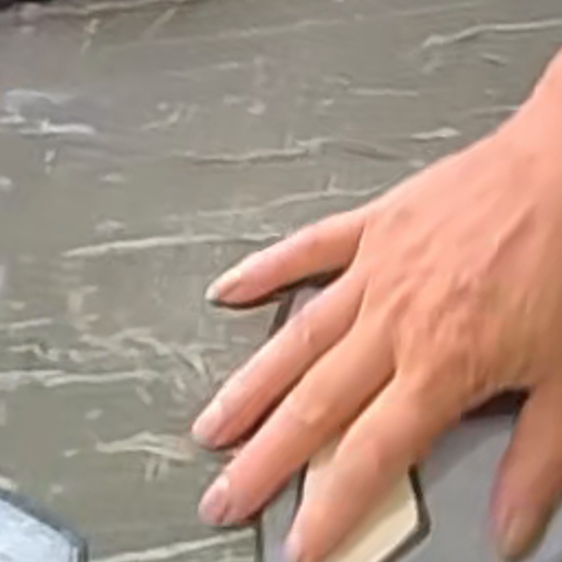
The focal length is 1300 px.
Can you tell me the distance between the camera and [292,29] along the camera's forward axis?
457 millimetres

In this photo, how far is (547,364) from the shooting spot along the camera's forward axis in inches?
14.90

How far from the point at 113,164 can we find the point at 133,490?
4.38 inches

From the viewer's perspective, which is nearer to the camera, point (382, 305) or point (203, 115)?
point (382, 305)

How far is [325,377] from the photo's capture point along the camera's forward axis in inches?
15.66

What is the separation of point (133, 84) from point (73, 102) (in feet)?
0.070

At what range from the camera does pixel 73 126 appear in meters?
0.458

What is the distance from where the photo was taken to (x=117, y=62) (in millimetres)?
461

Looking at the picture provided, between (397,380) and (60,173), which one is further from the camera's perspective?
(60,173)

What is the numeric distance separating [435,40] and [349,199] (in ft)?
0.213

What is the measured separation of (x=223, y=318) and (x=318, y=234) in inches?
1.77

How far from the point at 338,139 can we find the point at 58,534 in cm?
15.9

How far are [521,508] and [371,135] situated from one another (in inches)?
5.38

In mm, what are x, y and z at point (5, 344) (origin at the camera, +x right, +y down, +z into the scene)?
(-91, 21, 442)

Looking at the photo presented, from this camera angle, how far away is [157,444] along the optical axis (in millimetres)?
429

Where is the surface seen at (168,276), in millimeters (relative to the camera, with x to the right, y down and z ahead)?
(-37, -2, 442)

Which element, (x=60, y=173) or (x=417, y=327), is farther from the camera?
(x=60, y=173)

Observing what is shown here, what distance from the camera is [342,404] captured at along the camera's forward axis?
39.5 centimetres

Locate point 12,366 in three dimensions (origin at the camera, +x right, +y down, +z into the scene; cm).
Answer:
(-8.8, 2.8, 44.0)

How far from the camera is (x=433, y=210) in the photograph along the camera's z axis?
39.9 cm

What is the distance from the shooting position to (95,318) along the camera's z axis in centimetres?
44.2
